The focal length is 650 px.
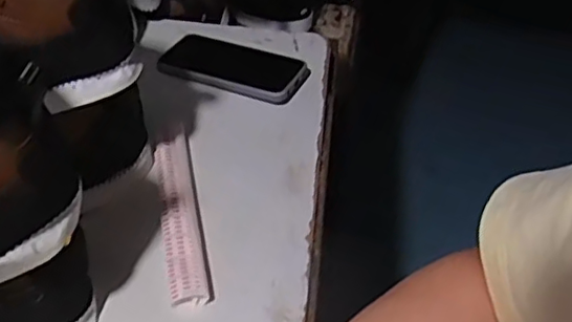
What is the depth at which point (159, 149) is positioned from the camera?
1.983ft

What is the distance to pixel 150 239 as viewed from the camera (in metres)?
0.535

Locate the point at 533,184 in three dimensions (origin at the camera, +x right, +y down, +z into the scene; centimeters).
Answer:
(14.3, 1.3, 37.7)

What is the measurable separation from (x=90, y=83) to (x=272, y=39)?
1.086ft

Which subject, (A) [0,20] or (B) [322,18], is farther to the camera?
(B) [322,18]

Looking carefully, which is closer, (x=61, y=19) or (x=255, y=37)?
(x=61, y=19)

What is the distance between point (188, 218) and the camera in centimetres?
54.8

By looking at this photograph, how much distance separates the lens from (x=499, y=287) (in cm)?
35.9

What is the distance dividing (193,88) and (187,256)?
25.0 centimetres

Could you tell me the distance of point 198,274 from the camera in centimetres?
49.9

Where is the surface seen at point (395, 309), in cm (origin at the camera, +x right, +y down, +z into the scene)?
(6.2, 8.4, 36.6)

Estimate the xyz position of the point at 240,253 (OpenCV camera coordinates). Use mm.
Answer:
(-38, 77, 540)

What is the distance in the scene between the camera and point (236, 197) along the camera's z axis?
594mm

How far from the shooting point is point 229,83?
2.300 feet

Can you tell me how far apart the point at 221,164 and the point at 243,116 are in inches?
3.18

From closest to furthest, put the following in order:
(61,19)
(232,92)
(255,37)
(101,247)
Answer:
(61,19) < (101,247) < (232,92) < (255,37)

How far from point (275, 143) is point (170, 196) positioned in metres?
0.133

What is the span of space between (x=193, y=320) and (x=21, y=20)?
9.68 inches

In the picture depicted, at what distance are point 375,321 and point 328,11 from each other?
0.710m

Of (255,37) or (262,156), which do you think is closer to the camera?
(262,156)

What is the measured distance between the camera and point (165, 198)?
55.9 cm

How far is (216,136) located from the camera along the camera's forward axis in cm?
64.5

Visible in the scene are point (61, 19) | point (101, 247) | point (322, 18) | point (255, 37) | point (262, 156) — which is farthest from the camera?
point (322, 18)
